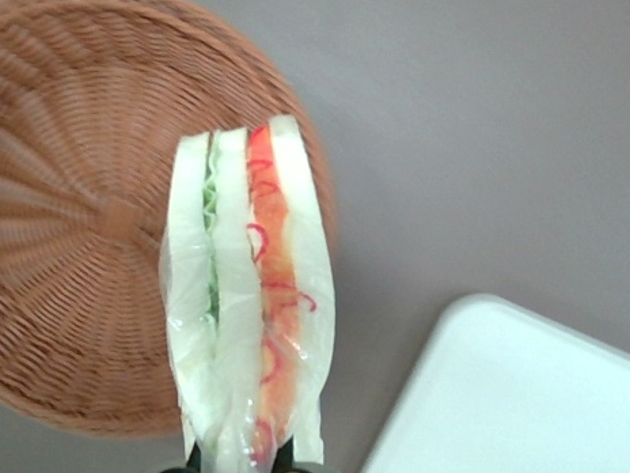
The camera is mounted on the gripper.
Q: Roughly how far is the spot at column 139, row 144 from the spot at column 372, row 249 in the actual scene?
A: approx. 183 millimetres
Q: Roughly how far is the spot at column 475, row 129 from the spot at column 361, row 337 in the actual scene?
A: approx. 173 millimetres
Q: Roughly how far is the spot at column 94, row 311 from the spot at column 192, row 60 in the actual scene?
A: approx. 193 millimetres
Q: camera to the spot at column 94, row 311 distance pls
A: approx. 381 millimetres
